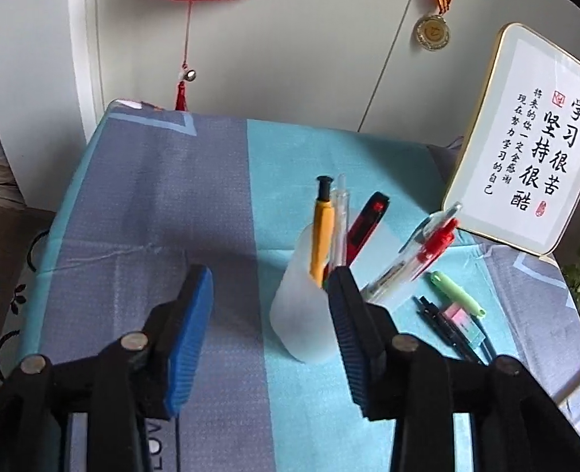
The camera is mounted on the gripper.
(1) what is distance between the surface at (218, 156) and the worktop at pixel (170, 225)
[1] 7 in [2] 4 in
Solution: [2]
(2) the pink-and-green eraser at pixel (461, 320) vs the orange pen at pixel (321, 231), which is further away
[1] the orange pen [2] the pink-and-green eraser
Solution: [2]
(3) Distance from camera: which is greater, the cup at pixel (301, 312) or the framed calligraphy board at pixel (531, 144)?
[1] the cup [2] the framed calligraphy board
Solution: [2]
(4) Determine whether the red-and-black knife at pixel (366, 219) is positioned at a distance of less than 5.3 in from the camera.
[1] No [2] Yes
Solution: [1]
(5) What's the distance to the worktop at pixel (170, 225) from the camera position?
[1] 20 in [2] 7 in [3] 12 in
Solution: [3]
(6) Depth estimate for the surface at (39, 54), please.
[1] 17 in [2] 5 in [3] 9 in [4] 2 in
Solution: [1]
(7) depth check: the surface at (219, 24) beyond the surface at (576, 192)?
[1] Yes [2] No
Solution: [1]
